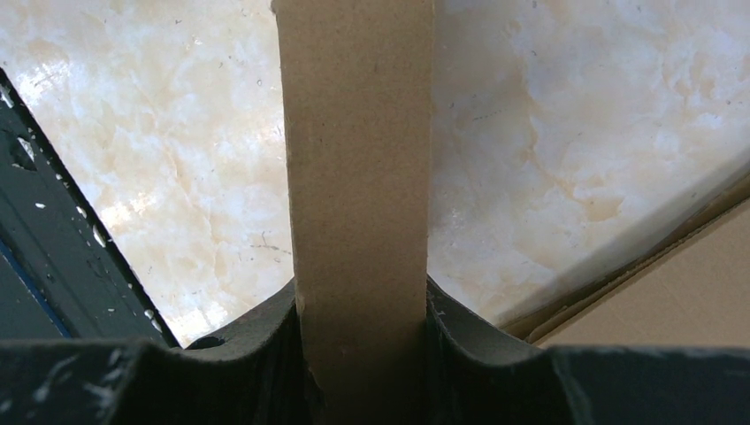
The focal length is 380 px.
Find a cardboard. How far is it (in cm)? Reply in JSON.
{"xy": [355, 44], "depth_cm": 7.0}
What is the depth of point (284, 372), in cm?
7.7
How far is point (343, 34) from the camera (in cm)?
6.9
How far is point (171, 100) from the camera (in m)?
0.213
